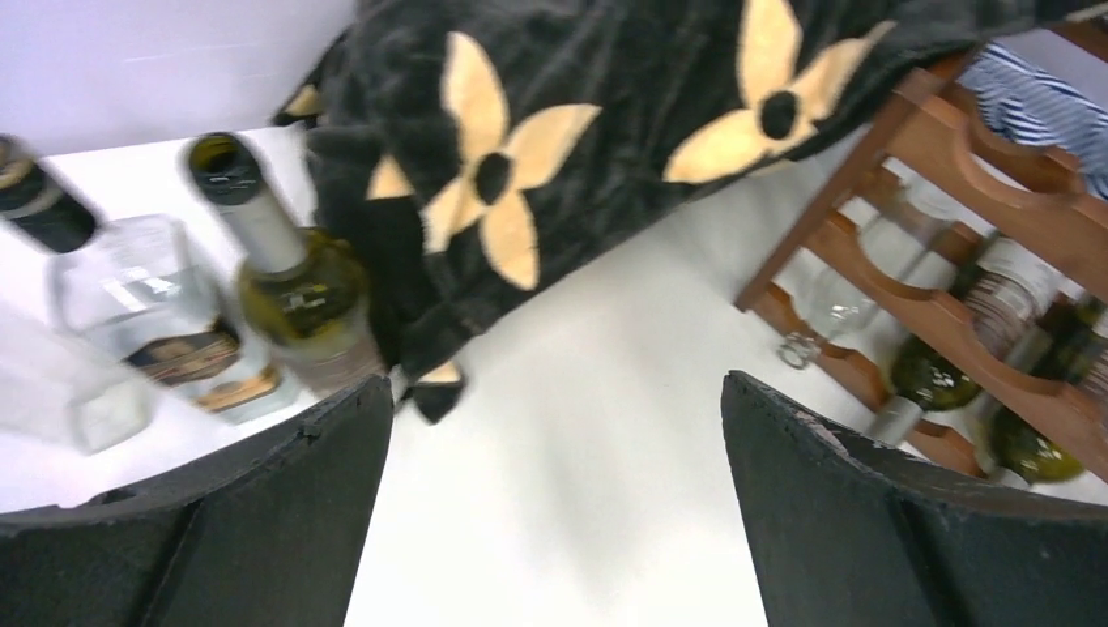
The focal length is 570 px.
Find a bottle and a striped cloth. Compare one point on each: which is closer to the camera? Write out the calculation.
Bottle: at (136, 301), depth ≈ 29.6 cm
Striped cloth: at (1036, 111), depth ≈ 66.7 cm
Compare the depths: 29.6 < 66.7
Answer: bottle
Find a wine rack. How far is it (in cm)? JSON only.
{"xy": [929, 131], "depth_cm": 32.1}
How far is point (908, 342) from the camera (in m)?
0.501
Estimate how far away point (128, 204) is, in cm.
54.3
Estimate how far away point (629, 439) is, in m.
0.486
